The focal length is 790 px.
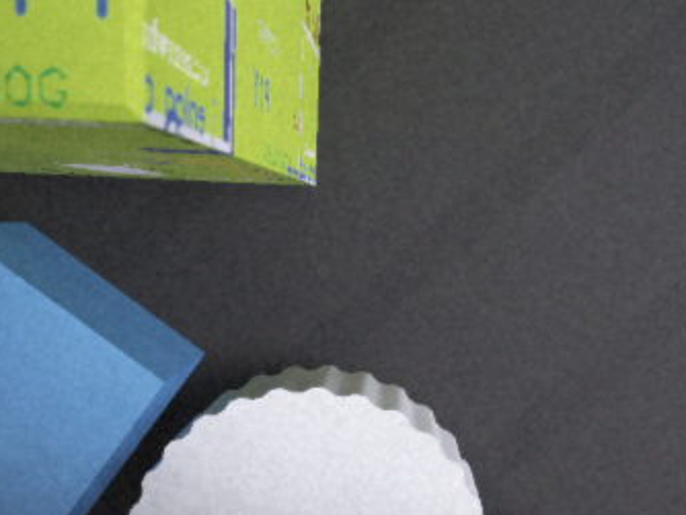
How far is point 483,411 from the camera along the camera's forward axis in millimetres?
132

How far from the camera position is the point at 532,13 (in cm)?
12.8

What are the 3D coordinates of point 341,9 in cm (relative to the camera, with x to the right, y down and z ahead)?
(0.0, -3.9, 13.0)

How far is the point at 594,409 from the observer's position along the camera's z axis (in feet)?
0.428

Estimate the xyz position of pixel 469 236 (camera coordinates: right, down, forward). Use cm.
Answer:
(2.1, -0.3, 13.1)

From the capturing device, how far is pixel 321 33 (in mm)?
131

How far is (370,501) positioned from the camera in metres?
0.116

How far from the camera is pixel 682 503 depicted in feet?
0.427

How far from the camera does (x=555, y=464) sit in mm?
131

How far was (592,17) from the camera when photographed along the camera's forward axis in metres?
0.128

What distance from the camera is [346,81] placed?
0.429ft
